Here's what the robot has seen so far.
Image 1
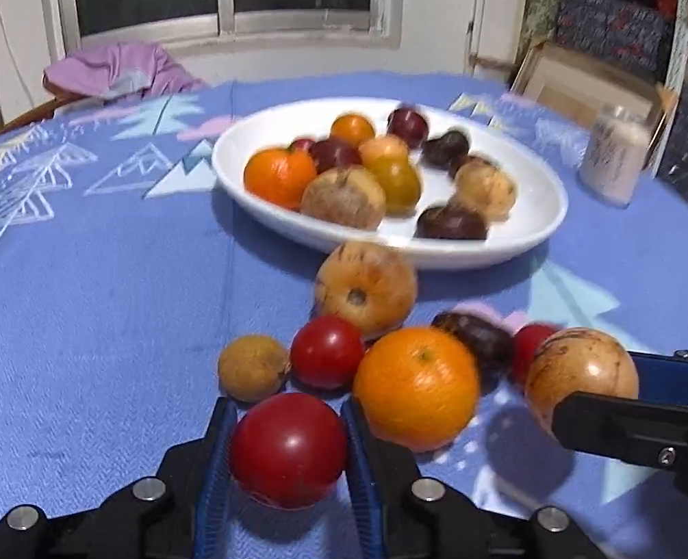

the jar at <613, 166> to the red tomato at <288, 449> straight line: 402 mm.
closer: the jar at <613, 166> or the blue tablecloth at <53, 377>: The blue tablecloth.
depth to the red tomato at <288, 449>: 96 mm.
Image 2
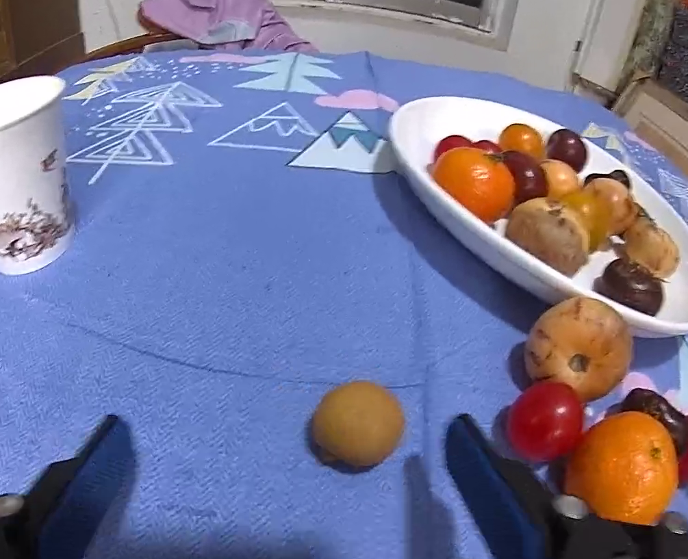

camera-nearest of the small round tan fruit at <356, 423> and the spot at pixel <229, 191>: The small round tan fruit at <356, 423>.
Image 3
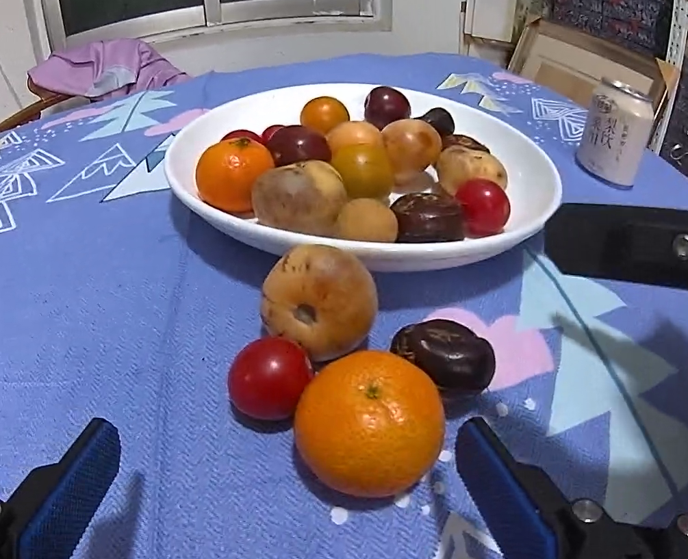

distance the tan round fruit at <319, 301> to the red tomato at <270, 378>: 33 mm.
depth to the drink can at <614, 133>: 301 mm.
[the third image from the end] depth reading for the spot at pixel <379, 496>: 78 mm.
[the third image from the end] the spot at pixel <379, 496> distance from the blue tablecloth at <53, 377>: 166 mm.
